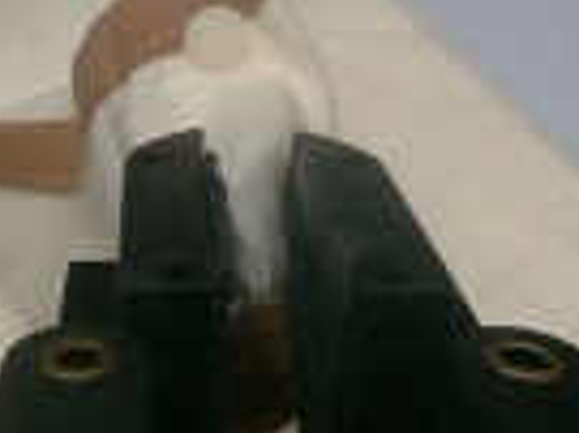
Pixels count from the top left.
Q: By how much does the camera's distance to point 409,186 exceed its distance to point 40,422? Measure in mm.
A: 171 mm
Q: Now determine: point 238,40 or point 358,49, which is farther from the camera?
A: Point 358,49
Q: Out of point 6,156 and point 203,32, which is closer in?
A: Point 203,32
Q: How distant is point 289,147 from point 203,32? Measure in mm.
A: 16 mm
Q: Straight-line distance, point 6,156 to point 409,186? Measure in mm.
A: 125 mm
